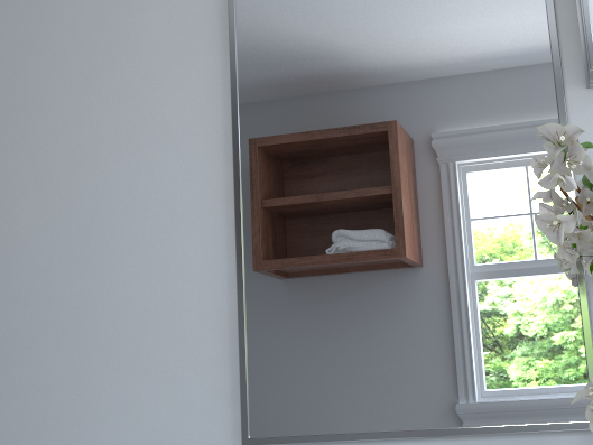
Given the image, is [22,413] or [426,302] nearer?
[426,302]

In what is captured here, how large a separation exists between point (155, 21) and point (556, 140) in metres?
1.06

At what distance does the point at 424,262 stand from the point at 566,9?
1.93 ft

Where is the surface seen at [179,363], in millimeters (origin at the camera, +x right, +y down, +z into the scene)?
(-240, 291, 2099)

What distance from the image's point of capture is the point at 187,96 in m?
2.19

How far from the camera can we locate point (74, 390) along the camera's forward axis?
7.10 feet

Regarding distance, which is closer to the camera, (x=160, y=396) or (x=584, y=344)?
(x=584, y=344)

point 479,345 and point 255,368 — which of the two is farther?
point 255,368

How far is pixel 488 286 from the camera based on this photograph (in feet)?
6.23

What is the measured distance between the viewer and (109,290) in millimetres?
2176

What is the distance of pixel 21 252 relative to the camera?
2.26m

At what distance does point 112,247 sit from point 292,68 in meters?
0.55

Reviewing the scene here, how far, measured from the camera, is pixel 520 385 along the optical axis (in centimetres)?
186

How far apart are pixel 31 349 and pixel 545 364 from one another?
3.60 ft

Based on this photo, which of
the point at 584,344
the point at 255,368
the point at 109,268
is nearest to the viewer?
the point at 584,344

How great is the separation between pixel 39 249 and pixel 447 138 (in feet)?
3.08

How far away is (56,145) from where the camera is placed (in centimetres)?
227

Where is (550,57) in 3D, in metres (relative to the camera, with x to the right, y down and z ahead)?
(0.50, -0.33, 1.93)

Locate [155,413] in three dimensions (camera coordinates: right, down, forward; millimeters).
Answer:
(-290, 391, 2098)

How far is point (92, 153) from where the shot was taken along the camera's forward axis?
7.35ft

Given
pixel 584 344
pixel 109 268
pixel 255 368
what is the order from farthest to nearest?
pixel 109 268
pixel 255 368
pixel 584 344

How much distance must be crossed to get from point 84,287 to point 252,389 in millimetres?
456

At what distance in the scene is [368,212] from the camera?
2.00 m
